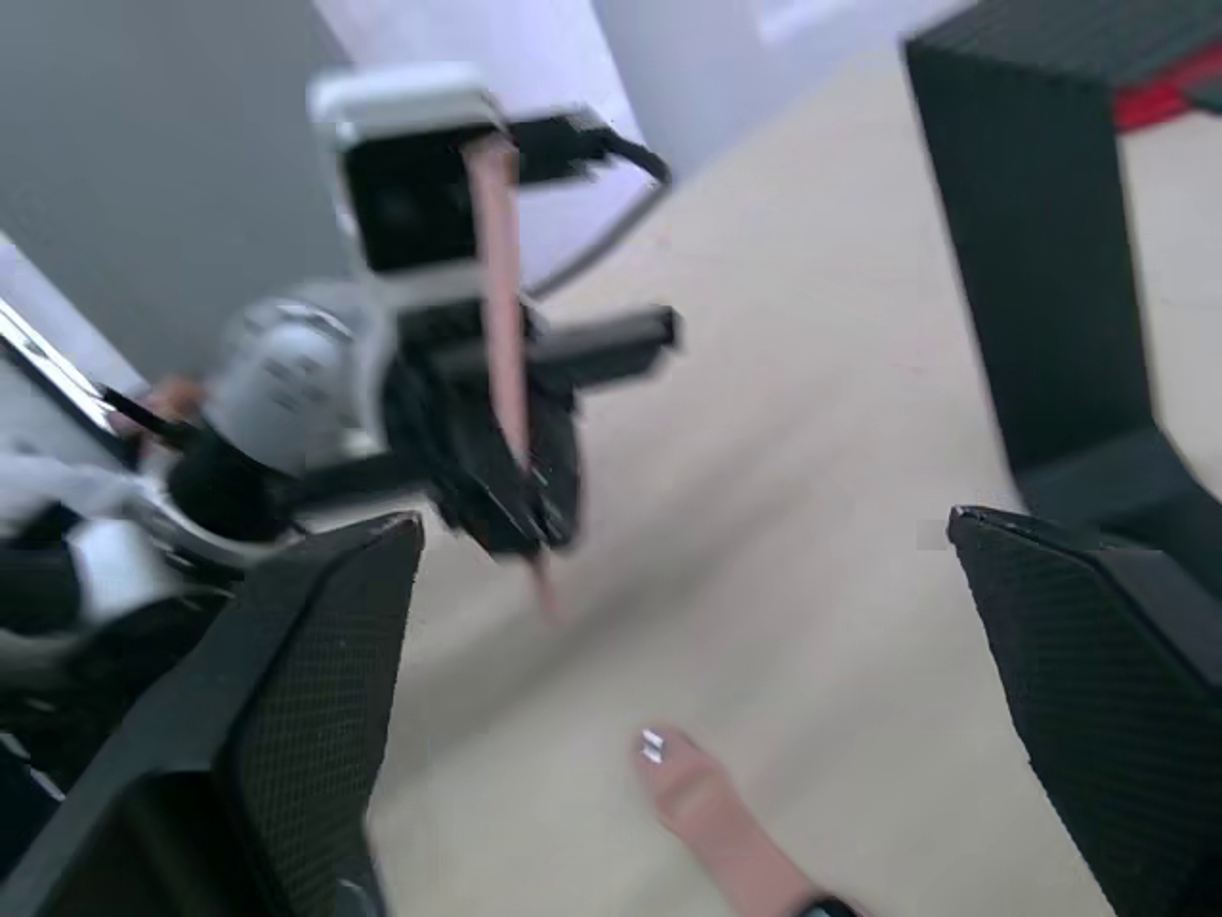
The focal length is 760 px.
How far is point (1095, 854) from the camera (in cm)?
7.4
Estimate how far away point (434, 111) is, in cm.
19.6
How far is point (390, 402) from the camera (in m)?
0.223
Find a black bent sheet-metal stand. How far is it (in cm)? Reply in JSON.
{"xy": [1100, 612], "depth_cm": 7.1}
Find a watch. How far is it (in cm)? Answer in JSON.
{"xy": [694, 793], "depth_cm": 25.0}
